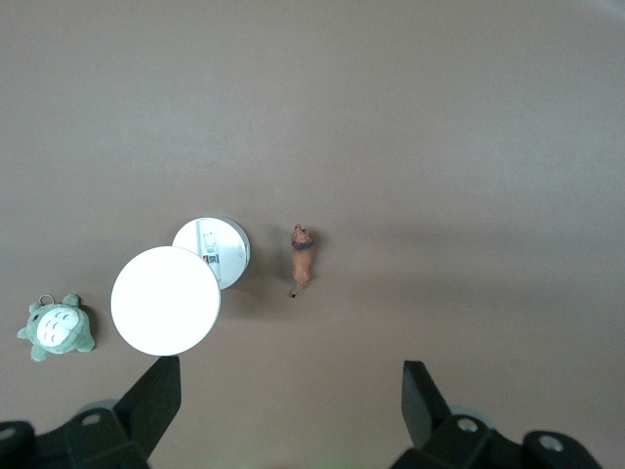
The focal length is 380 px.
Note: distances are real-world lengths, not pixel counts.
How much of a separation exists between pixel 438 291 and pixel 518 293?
13.4cm

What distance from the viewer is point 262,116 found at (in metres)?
0.592

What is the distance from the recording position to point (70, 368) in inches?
26.05

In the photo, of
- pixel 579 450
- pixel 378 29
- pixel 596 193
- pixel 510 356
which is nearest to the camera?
pixel 579 450

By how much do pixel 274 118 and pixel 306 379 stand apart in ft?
1.452

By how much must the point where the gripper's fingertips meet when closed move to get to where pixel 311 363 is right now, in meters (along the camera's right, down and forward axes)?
(0.002, 0.155, 0.492)

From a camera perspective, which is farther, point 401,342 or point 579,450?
point 401,342

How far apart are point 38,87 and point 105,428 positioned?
0.677 meters

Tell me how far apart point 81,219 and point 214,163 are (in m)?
0.241

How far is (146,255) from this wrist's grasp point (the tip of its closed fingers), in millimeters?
314

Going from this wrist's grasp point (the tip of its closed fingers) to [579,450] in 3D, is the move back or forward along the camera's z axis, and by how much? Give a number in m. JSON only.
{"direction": "back", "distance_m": 0.070}

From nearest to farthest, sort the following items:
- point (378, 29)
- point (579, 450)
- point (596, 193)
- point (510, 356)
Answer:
point (579, 450), point (378, 29), point (596, 193), point (510, 356)

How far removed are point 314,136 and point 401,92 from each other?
0.493 feet

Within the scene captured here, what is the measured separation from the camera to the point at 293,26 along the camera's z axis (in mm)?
570

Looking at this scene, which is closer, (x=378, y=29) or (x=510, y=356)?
(x=378, y=29)

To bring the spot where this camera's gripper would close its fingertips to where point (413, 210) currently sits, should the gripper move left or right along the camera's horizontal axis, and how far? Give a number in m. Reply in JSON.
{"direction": "right", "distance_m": 0.169}

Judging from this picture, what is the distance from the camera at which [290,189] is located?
609 millimetres

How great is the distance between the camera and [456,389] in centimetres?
66.2

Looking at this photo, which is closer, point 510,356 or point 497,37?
point 497,37

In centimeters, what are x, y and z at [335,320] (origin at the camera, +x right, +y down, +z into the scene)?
(3.4, 14.0, 64.4)

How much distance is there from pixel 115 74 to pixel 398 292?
0.569 m

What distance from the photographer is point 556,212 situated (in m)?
0.612

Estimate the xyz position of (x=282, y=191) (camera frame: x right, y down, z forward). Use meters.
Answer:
(-0.053, -0.077, 0.610)

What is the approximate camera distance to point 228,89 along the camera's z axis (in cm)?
58.5

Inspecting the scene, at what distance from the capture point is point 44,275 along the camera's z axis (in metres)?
0.634

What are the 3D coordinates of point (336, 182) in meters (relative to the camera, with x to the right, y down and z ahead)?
(0.033, -0.090, 0.607)

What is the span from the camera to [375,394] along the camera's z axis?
0.665 m
